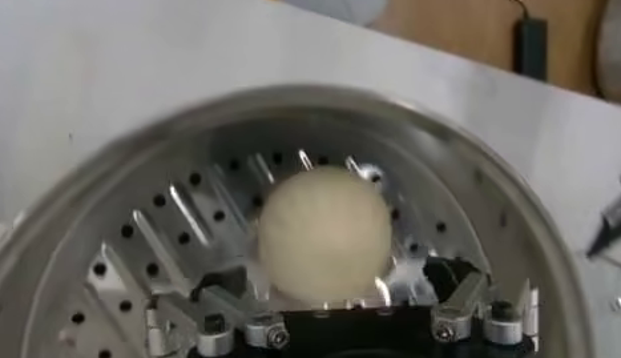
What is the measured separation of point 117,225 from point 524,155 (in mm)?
411

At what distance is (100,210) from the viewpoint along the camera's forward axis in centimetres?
22.3

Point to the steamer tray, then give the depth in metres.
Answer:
(138, 248), 0.240 metres

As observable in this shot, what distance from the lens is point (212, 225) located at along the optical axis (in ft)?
0.818

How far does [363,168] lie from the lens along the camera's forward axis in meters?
0.270

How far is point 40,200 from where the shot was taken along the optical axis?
6.45 inches

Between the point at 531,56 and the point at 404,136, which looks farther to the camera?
the point at 531,56

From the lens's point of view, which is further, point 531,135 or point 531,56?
point 531,56

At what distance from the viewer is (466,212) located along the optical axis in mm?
276

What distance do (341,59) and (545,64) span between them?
3.841 feet

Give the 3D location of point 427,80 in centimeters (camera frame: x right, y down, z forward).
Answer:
(11.7, -9.9, 43.6)

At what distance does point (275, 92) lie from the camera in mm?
184

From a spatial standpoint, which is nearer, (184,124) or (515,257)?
(184,124)

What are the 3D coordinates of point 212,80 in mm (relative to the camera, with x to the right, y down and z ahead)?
(-86, -87, 384)

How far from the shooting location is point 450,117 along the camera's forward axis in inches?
17.54

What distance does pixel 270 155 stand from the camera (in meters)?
0.255

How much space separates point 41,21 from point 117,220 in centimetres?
22.1

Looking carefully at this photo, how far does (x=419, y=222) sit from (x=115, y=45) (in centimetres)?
28.4
